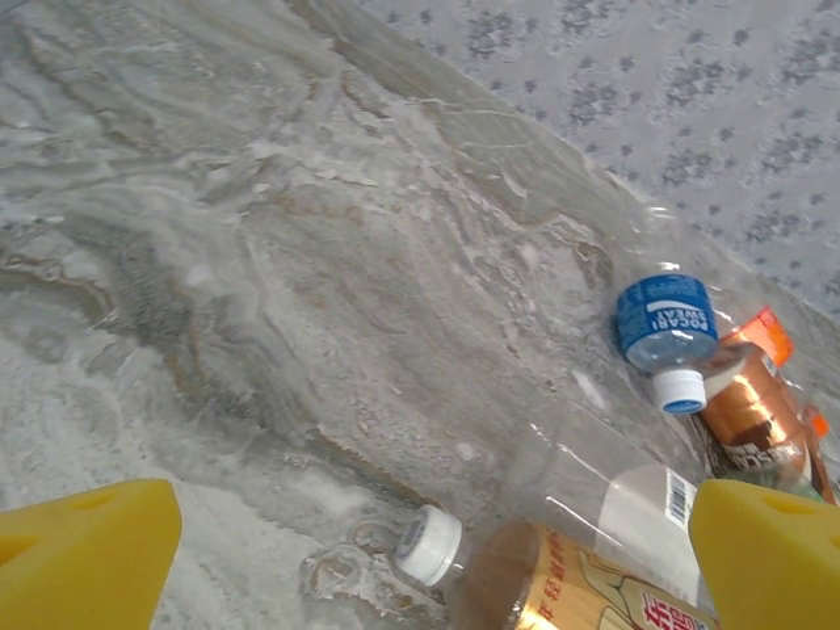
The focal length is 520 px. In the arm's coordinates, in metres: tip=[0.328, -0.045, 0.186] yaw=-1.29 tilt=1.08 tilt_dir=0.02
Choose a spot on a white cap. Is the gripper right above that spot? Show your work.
White cap: pixel (429, 546)
Where the gripper would land: (263, 587)
Error right in the picture ≈ 0.058 m
Error up in the picture ≈ 0.014 m
Picture right, in the arm's axes = (cos(yaw), sin(yaw)) = (cos(-1.29), sin(-1.29)) = (0.277, -0.961)
Picture up, in the arm's axes = (-sin(yaw), cos(yaw)) = (0.961, 0.277)
Move = error right · picture right + error up · picture up = 0.058 · (0.277, -0.961) + 0.014 · (0.961, 0.277) = (0.030, -0.052) m
Goal = tip + move = (0.328, -0.045) + (0.030, -0.052) = (0.358, -0.097) m
Length of the move = √(0.030² + (-0.052)²) = 0.060 m
Lined up (within 0.02 m)? 0.060 ≥ 0.02, so no
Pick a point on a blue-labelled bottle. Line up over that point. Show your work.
Blue-labelled bottle: pixel (664, 322)
Where the gripper would land: (263, 587)
Error right in the picture ≈ 0.227 m
Error up in the picture ≈ 0.164 m
Picture right, in the arm's axes = (cos(yaw), sin(yaw)) = (cos(-1.29), sin(-1.29)) = (0.277, -0.961)
Picture up, in the arm's axes = (-sin(yaw), cos(yaw)) = (0.961, 0.277)
Move = error right · picture right + error up · picture up = 0.227 · (0.277, -0.961) + 0.164 · (0.961, 0.277) = (0.220, -0.173) m
Goal = tip + move = (0.328, -0.045) + (0.220, -0.173) = (0.548, -0.218) m
Length of the move = √(0.220² + (-0.173)²) = 0.280 m
Lined up to begin with (within 0.02 m)? 0.280 ≥ 0.02, so no
